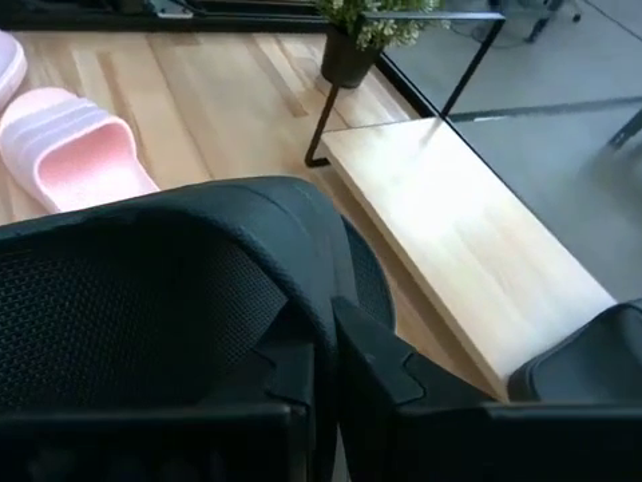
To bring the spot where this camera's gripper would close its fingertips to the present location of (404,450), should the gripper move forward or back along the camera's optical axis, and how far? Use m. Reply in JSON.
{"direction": "back", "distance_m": 0.054}

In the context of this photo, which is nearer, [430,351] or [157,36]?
[430,351]

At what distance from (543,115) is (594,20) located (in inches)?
92.57

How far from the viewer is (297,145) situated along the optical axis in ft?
1.744

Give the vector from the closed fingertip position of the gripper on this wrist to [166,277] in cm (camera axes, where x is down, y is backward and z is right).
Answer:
(-0.7, -1.4, -4.7)

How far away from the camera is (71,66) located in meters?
0.492

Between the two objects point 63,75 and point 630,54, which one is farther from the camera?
point 630,54

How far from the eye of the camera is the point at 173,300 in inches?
4.96

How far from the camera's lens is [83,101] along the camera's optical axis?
1.308 feet

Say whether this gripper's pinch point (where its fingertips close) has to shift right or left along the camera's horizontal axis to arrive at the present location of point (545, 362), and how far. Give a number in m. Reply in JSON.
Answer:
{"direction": "right", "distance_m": 0.166}

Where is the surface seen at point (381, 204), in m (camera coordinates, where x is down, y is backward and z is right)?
(-0.037, -0.443, 0.060)

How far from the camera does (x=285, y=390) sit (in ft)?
0.205

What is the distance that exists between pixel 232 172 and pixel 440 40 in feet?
10.083

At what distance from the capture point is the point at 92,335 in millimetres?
116

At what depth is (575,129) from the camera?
2806 mm

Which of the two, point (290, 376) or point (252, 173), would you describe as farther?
point (252, 173)

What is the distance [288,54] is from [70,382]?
0.635 m

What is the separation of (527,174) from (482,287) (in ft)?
7.044

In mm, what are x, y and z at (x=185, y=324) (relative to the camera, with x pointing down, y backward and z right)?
(25, -128, -41)

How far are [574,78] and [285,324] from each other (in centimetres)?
388.1

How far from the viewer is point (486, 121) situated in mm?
2538

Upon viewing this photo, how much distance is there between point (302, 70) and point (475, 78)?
2496 mm

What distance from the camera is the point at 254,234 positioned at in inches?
3.45

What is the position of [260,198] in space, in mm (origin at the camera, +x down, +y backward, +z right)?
(-11, -114, -16)

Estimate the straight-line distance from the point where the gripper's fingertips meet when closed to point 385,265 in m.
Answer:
0.353

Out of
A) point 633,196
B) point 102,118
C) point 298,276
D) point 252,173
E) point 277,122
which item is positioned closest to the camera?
point 298,276

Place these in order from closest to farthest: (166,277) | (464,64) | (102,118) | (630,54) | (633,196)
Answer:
(166,277), (102,118), (633,196), (464,64), (630,54)
